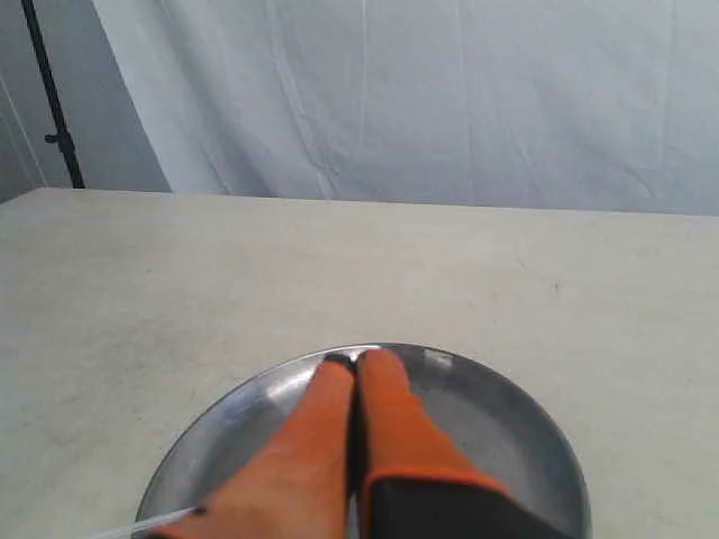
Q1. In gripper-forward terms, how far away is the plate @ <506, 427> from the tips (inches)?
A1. 7.9 in

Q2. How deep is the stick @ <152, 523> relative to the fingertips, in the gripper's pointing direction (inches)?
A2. 6.1 in

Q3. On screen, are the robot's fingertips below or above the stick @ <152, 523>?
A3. above

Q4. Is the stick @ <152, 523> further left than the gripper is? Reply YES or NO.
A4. YES

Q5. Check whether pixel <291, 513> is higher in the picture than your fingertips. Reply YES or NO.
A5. NO

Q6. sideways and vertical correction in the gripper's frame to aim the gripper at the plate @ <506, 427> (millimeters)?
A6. right: 100 mm and down: 168 mm

